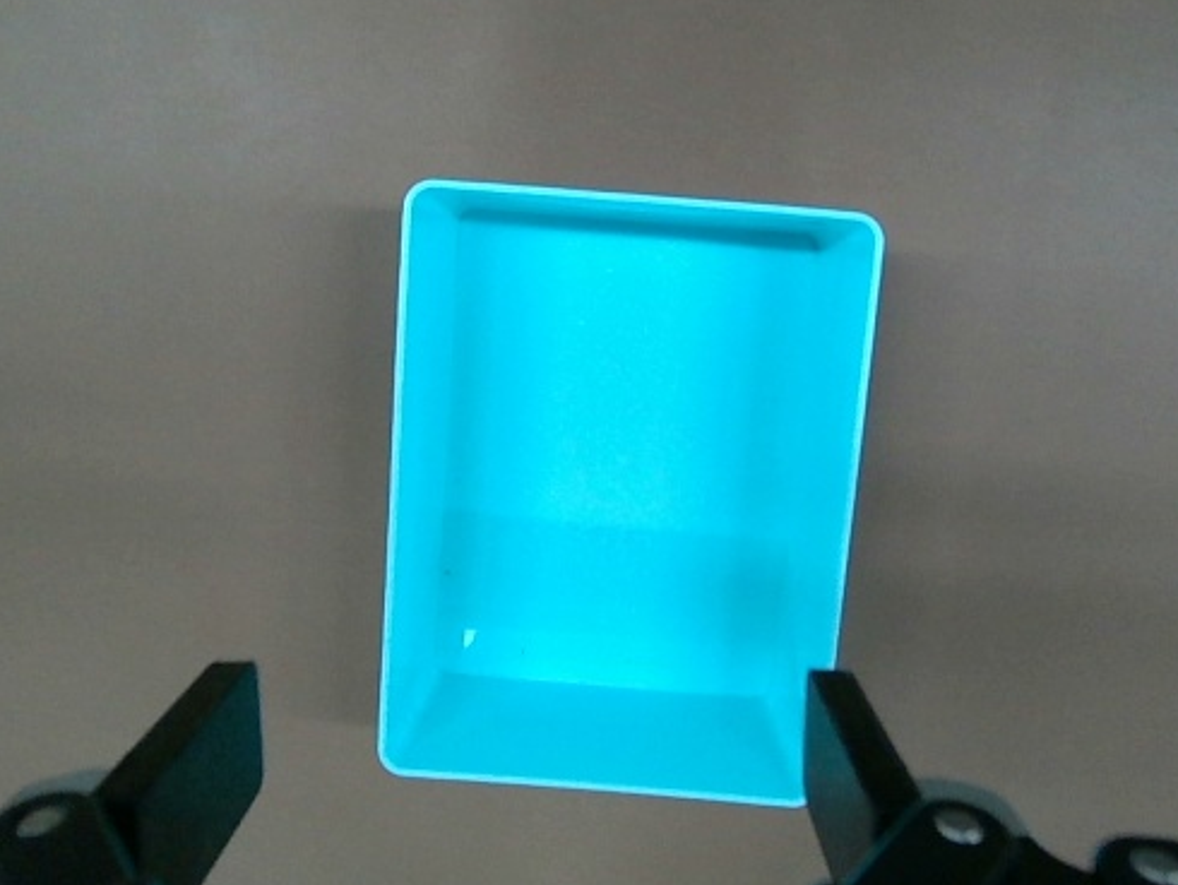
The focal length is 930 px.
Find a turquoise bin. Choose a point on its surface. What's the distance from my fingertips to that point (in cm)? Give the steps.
Where the fingertips would meet: pixel (540, 688), depth ≈ 16.4 cm
Turquoise bin: pixel (631, 383), depth ≈ 57.9 cm
Forward = object depth - fingertip depth = 57.9 - 16.4 = 41.5 cm
Right of the fingertips ≈ 2.9 cm
Down from the fingertips ≈ -3.9 cm
Straight-line distance = sqrt(forward^2 + right^2 + down^2) = sqrt(41.5^2 + 2.9^2 + (-3.9)^2) = 41.8 cm
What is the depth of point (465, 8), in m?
0.556
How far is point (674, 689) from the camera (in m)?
0.601
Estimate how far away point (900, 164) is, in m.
0.560
